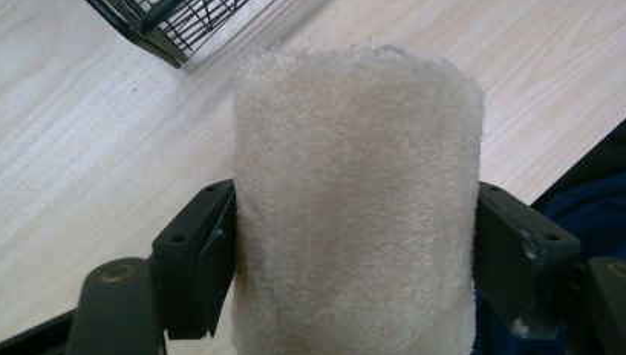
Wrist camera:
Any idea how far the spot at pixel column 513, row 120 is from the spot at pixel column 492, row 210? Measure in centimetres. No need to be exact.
roughly 16 cm
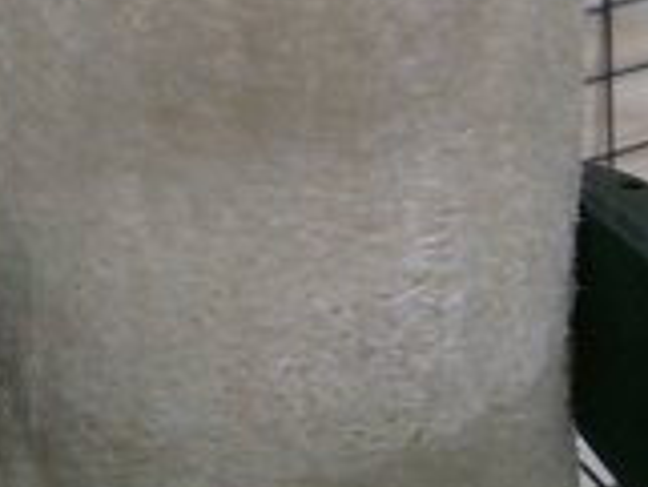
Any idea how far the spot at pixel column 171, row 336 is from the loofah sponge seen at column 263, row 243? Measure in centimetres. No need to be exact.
roughly 1 cm
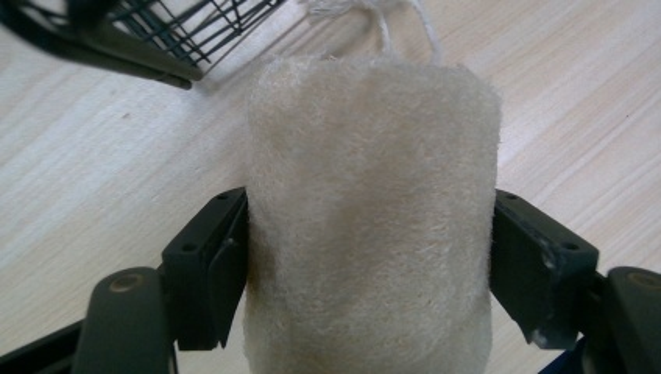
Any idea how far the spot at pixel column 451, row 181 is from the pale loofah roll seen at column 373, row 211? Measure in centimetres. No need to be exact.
roughly 2 cm
